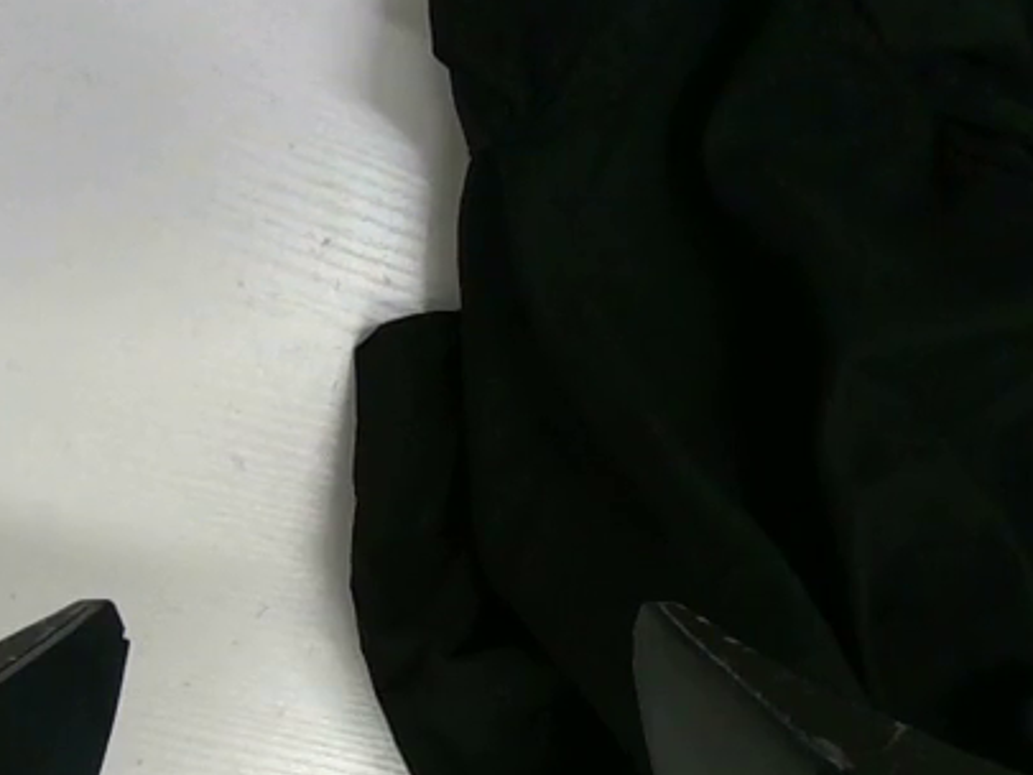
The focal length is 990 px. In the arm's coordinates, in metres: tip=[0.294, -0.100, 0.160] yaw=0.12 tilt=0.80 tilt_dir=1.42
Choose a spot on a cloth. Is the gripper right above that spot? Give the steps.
Cloth: at (809, 353)
Where the gripper would land: (264, 499)
Gap right in the image ≈ 0.144 m
Gap up in the image ≈ 0.041 m
Image right, in the arm's axes = (cos(yaw), sin(yaw)) = (cos(0.12), sin(0.12)) = (0.993, 0.120)
Image up, in the arm's axes = (-sin(yaw), cos(yaw)) = (-0.120, 0.993)
Move = gap right × image right + gap up × image up = 0.144 × (0.993, 0.120) + 0.041 × (-0.120, 0.993) = (0.138, 0.058) m
New position = tip + move = (0.294, -0.100) + (0.138, 0.058) = (0.432, -0.042) m
Length of the move = √(0.138² + 0.058²) = 0.150 m
Lined up (within 0.02 m)? 0.150 ≥ 0.02, so no
